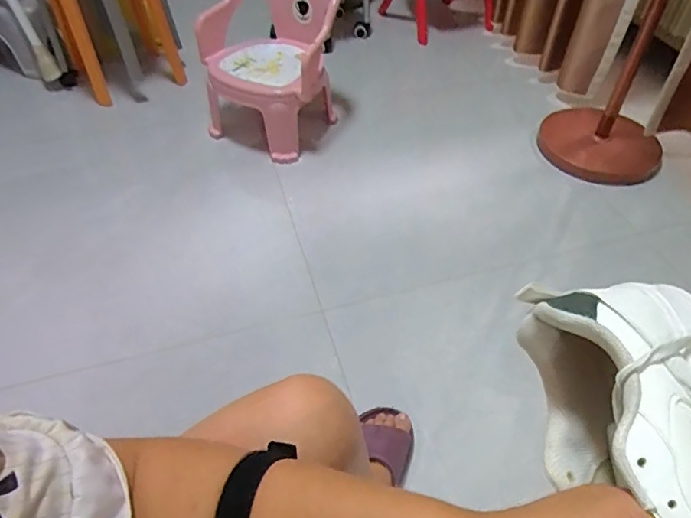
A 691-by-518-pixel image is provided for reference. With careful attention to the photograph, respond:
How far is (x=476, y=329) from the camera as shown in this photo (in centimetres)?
95.8

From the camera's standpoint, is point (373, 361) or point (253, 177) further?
point (253, 177)

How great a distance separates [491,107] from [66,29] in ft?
4.732

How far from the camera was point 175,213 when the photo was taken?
1.268 meters

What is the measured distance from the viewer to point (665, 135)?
138.4 cm

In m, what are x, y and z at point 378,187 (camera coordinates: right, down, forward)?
(0.092, -0.190, 1.324)

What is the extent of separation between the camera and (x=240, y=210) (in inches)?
49.72

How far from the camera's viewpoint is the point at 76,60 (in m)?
1.808

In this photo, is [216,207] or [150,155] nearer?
[216,207]

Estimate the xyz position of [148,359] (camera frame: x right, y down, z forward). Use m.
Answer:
(-0.375, 0.196, 0.971)

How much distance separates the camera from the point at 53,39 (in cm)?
173.3

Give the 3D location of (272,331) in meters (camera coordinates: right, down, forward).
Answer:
(-0.139, 0.145, 0.974)

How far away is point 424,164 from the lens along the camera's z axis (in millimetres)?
1421

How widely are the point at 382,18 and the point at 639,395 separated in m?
2.225

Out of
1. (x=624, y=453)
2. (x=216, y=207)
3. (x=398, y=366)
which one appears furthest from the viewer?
(x=216, y=207)

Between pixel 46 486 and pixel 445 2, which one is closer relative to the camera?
pixel 46 486

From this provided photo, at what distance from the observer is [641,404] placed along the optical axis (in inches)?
9.39

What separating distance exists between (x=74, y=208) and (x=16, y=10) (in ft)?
2.307

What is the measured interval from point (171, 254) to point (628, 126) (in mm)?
1327

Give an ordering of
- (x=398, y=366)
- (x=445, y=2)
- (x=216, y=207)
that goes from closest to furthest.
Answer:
(x=398, y=366), (x=216, y=207), (x=445, y=2)

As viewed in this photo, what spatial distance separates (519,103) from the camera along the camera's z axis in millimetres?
1708

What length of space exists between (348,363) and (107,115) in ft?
3.652

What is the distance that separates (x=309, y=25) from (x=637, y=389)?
1507mm
